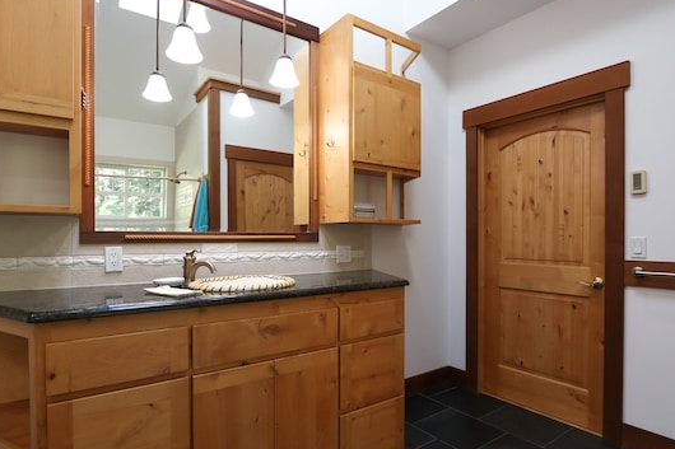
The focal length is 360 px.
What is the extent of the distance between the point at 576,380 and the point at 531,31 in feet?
7.52

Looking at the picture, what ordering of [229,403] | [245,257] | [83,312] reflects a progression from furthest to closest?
1. [245,257]
2. [229,403]
3. [83,312]

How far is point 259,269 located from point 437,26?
212cm

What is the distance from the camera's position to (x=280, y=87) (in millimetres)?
2091

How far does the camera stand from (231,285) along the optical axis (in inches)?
59.2

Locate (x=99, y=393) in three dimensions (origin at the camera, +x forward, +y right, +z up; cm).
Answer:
(108, -75, -54)

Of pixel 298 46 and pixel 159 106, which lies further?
pixel 298 46

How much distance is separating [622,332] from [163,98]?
9.02 feet

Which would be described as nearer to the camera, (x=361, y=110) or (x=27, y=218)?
(x=27, y=218)

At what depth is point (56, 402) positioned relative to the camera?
1.01 m

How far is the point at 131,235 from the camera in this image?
1.63 m

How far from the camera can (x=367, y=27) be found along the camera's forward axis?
216cm

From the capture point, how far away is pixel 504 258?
106 inches

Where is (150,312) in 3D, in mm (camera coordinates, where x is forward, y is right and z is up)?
(1172, -630, -296)

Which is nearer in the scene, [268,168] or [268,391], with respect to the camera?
[268,391]

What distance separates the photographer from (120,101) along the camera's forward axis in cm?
166

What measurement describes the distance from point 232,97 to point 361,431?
1.85 metres

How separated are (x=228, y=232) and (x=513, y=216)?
1977mm

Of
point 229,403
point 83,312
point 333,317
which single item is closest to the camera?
point 83,312

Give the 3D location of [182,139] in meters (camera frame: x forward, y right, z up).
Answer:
(1.80, -0.78, 0.43)

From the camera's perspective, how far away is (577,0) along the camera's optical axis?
2.35 metres

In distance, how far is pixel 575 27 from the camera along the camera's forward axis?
92.7 inches

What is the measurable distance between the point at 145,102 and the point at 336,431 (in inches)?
70.7
